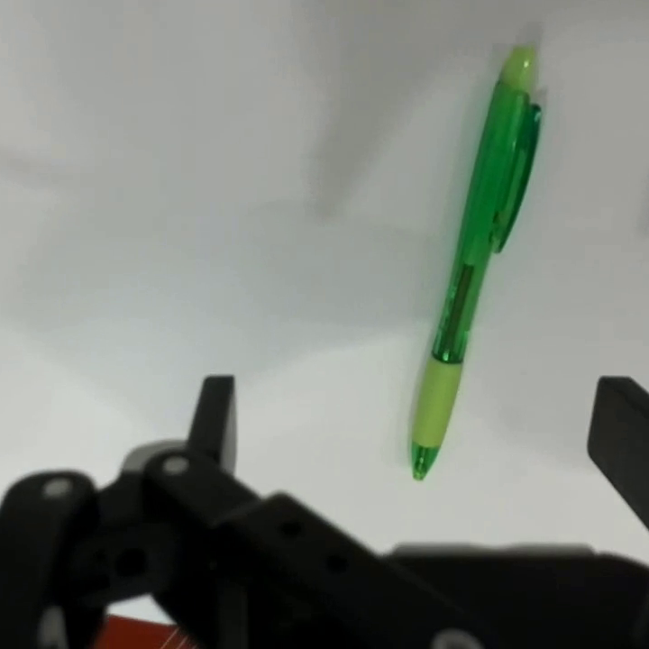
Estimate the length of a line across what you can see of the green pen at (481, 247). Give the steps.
Actual span ≈ 14.7 cm
Edge pixels: (426, 474), (532, 45)
Span in pixels = √((532 − 426)² + (474 − 45)²) = 442 px
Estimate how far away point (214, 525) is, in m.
0.09
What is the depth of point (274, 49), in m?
0.18
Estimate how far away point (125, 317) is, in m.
0.23
